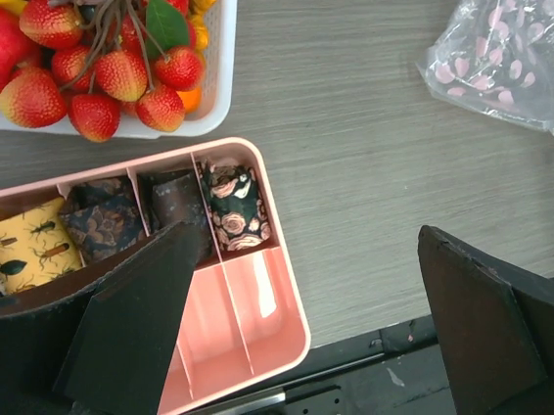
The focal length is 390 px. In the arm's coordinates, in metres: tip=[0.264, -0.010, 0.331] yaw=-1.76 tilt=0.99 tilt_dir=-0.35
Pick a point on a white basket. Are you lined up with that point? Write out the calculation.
White basket: at (220, 19)
Going straight down, the gripper lands at: (247, 222)
Offset right in the image ≈ -0.032 m
Offset up in the image ≈ 0.191 m
Image right, in the arm's axes = (cos(yaw), sin(yaw)) = (cos(-1.76), sin(-1.76)) = (-0.188, -0.982)
Image up, in the arm's axes = (-sin(yaw), cos(yaw)) = (0.982, -0.188)
Move = offset right · image right + offset up · image up = -0.032 · (-0.188, -0.982) + 0.191 · (0.982, -0.188) = (0.194, -0.004) m
Target = tip + move = (0.264, -0.010) + (0.194, -0.004) = (0.458, -0.014) m
Length of the move = √(0.194² + (-0.004)²) = 0.194 m
Lined up (within 0.02 m)? 0.194 ≥ 0.02, so no
